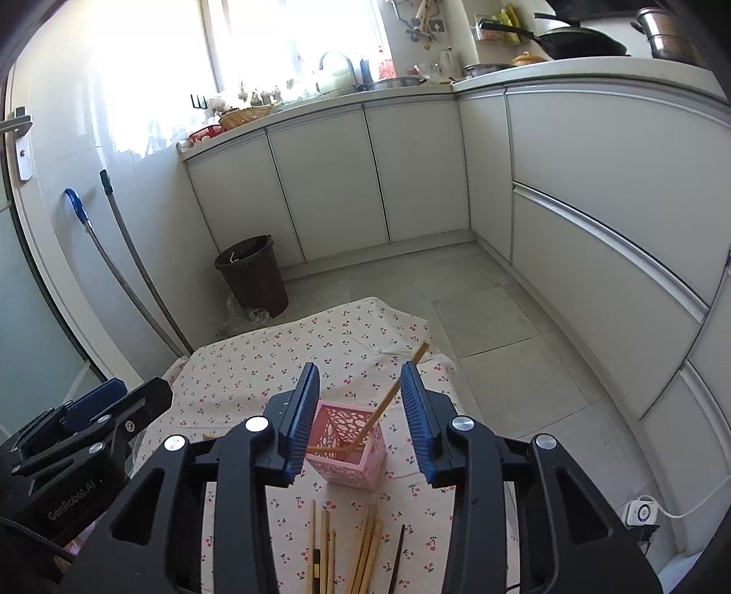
1. What's the depth of point (279,388) in this frame in millimetres?
466 mm
2. What distance separates point (230,199) from the camera in millimetres?
1075 mm
3. If I'm looking through this camera, how far away is point (372,256) in millimetres?
1314 mm
4. What's the camera depth reading for point (482,300) in millimetres?
952 mm
5. ok so point (339,80) and point (257,359), which one is further away from the camera in this shot
point (339,80)
